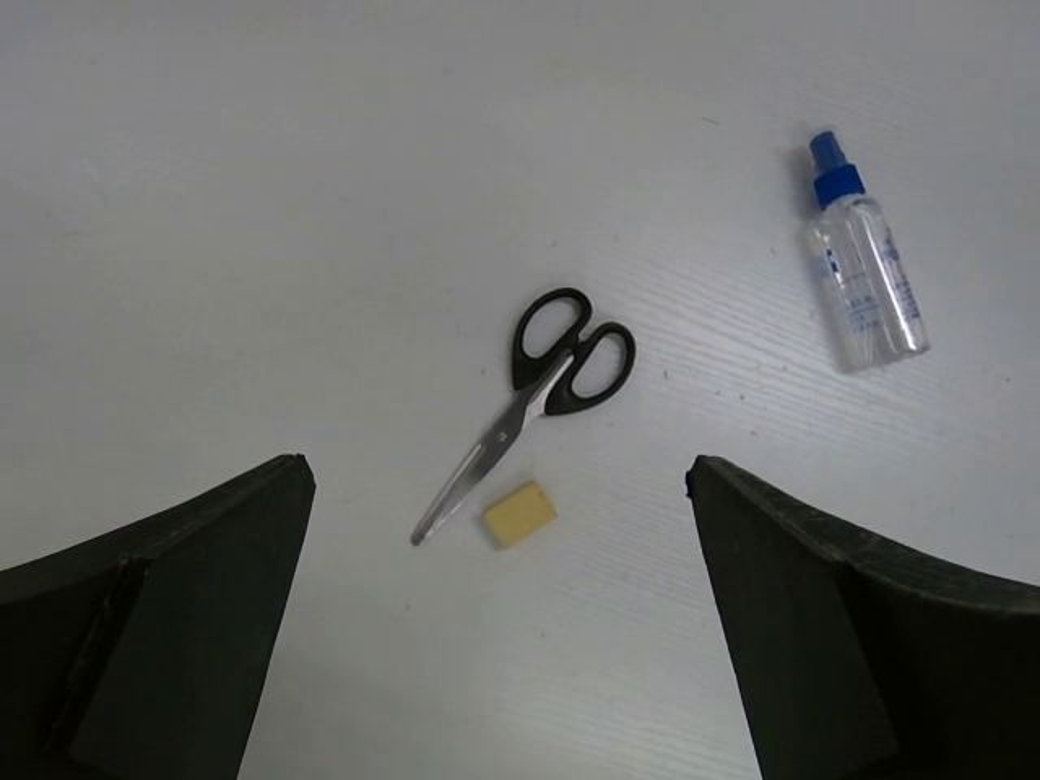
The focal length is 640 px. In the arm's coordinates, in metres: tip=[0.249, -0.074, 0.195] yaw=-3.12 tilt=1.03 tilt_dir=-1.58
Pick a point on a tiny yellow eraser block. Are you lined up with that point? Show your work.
Tiny yellow eraser block: pixel (514, 519)
Spot straight below the gripper: (498, 478)
Error right in the picture ≈ 0.008 m
Error up in the picture ≈ -0.020 m
Picture right, in the arm's axes = (cos(yaw), sin(yaw)) = (cos(-3.12), sin(-3.12)) = (-1.000, -0.022)
Picture up, in the arm's axes = (-sin(yaw), cos(yaw)) = (0.022, -1.000)
Move = error right × picture right + error up × picture up = 0.008 × (-1.000, -0.022) + (-0.020) × (0.022, -1.000) = (-0.008, 0.020) m
Target = tip + move = (0.249, -0.074) + (-0.008, 0.020) = (0.241, -0.054) m
Length of the move = √((-0.008)² + 0.020²) = 0.022 m
Lined up (within 0.02 m)? 0.022 ≥ 0.02, so no
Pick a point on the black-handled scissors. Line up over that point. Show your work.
Black-handled scissors: pixel (543, 381)
Spot straight below the gripper: (498, 478)
Error right in the picture ≈ 0.024 m
Error up in the picture ≈ 0.050 m
Picture right, in the arm's axes = (cos(yaw), sin(yaw)) = (cos(-3.12), sin(-3.12)) = (-1.000, -0.022)
Picture up, in the arm's axes = (-sin(yaw), cos(yaw)) = (0.022, -1.000)
Move = error right × picture right + error up × picture up = 0.024 × (-1.000, -0.022) + 0.050 × (0.022, -1.000) = (-0.023, -0.051) m
Target = tip + move = (0.249, -0.074) + (-0.023, -0.051) = (0.226, -0.125) m
Length of the move = √((-0.023)² + (-0.051)²) = 0.056 m
Lined up before moving (within 0.02 m)? 0.056 ≥ 0.02, so no
